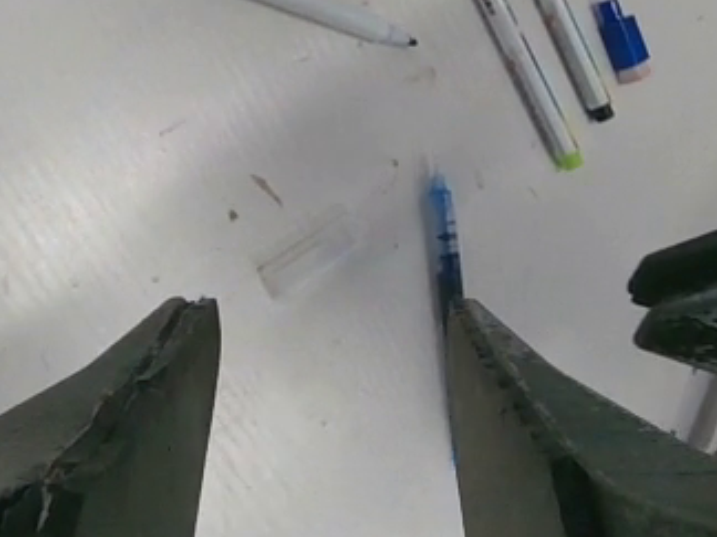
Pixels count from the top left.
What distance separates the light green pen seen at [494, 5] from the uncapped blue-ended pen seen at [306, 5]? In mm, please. 90 mm
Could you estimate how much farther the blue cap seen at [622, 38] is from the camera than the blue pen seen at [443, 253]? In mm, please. 52 mm
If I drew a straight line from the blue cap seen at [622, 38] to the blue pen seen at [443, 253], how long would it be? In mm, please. 143 mm
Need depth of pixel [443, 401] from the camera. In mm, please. 346 mm
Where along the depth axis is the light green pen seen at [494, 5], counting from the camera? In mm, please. 357 mm
